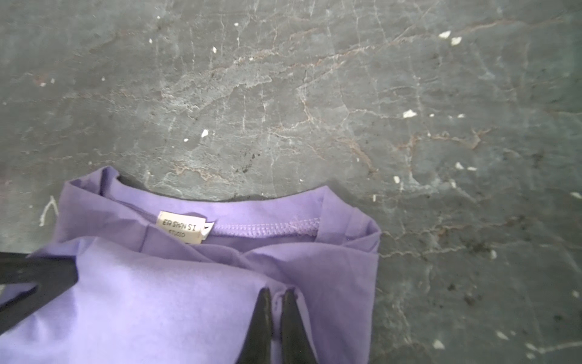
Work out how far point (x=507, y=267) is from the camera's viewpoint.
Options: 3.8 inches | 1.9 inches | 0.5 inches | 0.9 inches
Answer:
3.8 inches
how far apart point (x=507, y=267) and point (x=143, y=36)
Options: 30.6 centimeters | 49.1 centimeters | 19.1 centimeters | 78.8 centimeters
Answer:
30.6 centimeters
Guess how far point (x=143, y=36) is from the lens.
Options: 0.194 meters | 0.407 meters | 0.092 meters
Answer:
0.194 meters
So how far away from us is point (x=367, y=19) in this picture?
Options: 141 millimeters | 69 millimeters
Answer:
141 millimeters
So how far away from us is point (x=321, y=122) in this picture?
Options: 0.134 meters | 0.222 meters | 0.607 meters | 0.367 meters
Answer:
0.134 meters
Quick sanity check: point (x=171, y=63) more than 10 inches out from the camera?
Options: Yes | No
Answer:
No
